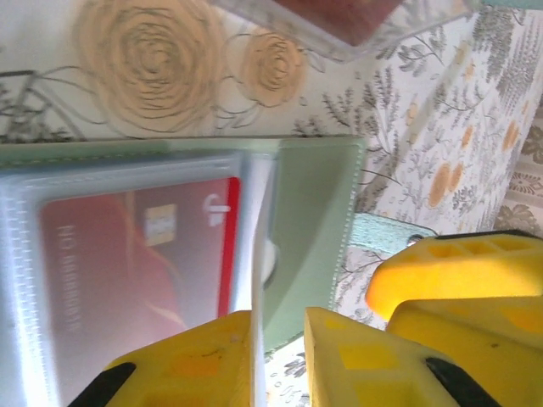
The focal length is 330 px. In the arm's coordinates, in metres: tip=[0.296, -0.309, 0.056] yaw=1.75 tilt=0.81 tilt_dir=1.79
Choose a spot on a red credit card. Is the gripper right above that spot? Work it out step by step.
Red credit card: pixel (138, 260)
Spot straight below the gripper: (208, 275)
Offset right in the image: about -0.023 m
Offset up in the image: about 0.018 m
Image right, in the arm's axes = (cos(yaw), sin(yaw)) = (cos(1.75), sin(1.75)) = (-0.178, 0.984)
Image up, in the arm's axes = (-sin(yaw), cos(yaw)) = (-0.984, -0.178)
Move = offset right * image right + offset up * image up = -0.023 * (-0.178, 0.984) + 0.018 * (-0.984, -0.178) = (-0.014, -0.026) m
New position = tip + move = (0.296, -0.309) + (-0.014, -0.026) = (0.282, -0.335) m
Distance to move = sqrt((-0.014)^2 + (-0.026)^2) = 0.030 m
Lined up (within 0.02 m)? 0.030 >= 0.02, so no
